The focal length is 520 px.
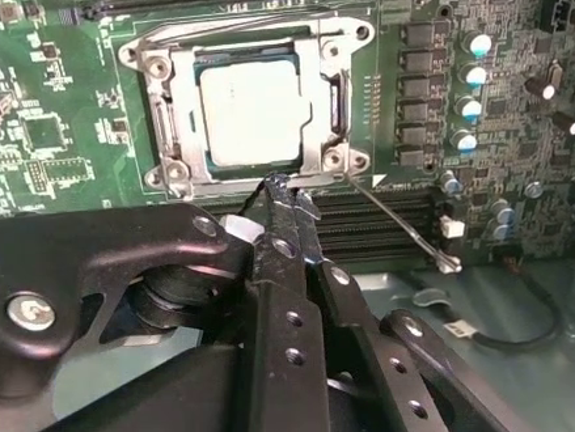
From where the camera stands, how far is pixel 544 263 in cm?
27.2

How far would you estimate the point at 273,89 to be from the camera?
0.21 m

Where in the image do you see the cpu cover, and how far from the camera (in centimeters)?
(335, 87), 21.9 centimeters

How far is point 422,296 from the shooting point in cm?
25.5

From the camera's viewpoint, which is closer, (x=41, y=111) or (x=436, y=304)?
(x=41, y=111)

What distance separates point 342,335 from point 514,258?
0.19 meters

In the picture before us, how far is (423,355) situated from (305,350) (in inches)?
1.38

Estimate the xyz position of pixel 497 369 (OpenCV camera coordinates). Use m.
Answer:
(0.086, 0.063, 0.217)

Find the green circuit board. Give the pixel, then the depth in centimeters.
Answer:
[22,87], 21.3 centimeters

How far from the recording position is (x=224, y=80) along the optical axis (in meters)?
0.21

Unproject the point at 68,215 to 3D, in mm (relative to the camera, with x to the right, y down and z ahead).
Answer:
(-39, 0, 89)

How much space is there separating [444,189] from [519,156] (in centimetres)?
3.7

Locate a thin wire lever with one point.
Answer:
(415, 236)

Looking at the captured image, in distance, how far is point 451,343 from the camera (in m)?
0.23

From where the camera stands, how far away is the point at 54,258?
3.05 inches

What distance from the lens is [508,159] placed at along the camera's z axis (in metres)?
0.24

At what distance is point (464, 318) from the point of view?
24.4 centimetres

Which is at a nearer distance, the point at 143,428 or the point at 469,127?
the point at 143,428

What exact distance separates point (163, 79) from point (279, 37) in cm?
4.9

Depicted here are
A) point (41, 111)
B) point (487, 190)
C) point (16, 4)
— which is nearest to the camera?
point (16, 4)
